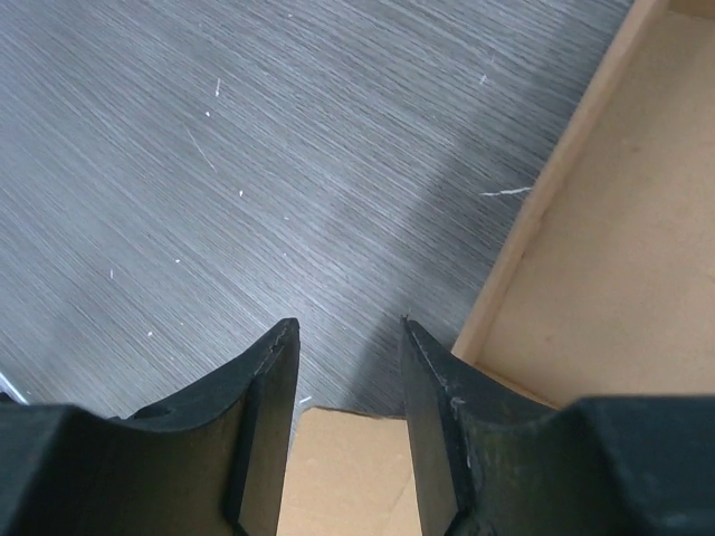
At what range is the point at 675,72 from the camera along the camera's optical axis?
0.184 m

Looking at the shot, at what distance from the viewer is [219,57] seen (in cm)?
27.0

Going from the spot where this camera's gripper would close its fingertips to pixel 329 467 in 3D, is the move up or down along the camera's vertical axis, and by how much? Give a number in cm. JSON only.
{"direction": "down", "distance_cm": 7.6}

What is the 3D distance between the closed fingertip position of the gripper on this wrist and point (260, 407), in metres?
0.065

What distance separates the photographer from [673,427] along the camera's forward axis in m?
0.033

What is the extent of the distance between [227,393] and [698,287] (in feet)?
0.681

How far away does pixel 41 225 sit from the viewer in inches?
14.18

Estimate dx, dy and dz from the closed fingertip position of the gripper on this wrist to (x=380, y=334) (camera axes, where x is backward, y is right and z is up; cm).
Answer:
(-10.5, 1.9, -1.8)

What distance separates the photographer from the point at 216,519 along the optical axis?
0.068 metres

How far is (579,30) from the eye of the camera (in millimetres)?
195

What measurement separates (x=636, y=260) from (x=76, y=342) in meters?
0.402

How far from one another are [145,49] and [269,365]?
283mm

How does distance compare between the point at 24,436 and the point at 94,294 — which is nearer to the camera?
the point at 24,436

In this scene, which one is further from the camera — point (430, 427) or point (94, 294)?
point (94, 294)

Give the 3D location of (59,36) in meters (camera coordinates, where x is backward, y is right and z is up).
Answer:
(-0.321, -0.216, 0.175)

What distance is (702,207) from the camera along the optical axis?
186 mm

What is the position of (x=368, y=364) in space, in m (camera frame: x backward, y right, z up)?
(-0.261, 0.010, -0.054)

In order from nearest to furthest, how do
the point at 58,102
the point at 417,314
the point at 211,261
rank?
the point at 417,314
the point at 211,261
the point at 58,102

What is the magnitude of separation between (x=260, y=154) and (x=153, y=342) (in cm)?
16.7

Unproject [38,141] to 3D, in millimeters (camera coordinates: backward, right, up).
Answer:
(-347, -250, 106)

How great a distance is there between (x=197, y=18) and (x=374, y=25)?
12.0 centimetres

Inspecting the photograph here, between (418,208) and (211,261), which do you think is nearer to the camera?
(418,208)

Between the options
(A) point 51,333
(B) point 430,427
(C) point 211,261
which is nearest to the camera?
(B) point 430,427

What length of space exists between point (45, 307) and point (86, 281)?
6.3 cm

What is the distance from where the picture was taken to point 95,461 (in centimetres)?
3.9

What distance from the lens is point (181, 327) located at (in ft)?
1.033

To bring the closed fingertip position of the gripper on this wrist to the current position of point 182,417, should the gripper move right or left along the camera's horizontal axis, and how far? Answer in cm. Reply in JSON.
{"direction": "left", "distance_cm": 2.4}
